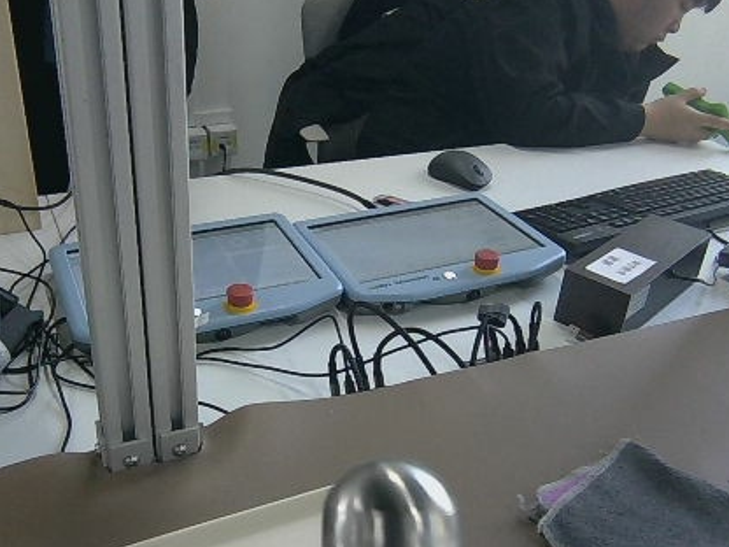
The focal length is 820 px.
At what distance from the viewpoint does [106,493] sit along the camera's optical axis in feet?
1.682

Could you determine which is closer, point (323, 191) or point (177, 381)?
point (177, 381)

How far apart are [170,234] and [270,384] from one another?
34.7 centimetres

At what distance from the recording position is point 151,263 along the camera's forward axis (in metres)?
0.474

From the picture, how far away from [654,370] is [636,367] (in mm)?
15

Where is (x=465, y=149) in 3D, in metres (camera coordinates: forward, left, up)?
(1.449, -0.175, 0.214)

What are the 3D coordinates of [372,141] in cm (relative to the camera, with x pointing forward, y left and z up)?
(179.6, -1.6, 28.6)

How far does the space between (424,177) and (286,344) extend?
0.529 metres

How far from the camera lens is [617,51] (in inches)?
64.80

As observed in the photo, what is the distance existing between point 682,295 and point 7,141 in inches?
33.33

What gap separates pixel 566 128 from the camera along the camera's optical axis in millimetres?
1451

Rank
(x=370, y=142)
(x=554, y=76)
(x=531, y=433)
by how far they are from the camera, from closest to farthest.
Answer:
(x=531, y=433) → (x=554, y=76) → (x=370, y=142)

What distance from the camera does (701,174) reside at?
1342 millimetres

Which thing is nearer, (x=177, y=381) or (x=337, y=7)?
(x=177, y=381)

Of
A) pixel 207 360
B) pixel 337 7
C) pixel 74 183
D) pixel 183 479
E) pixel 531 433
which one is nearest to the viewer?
pixel 74 183

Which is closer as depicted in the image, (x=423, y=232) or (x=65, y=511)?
(x=65, y=511)

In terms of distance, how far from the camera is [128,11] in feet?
1.329

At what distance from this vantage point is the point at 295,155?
6.193ft

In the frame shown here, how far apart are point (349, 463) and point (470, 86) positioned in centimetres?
119.1

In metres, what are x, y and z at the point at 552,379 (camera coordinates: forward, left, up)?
(0.669, -0.154, -0.087)

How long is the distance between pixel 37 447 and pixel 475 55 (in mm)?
1137

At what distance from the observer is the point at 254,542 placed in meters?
0.487

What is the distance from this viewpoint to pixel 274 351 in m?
0.841
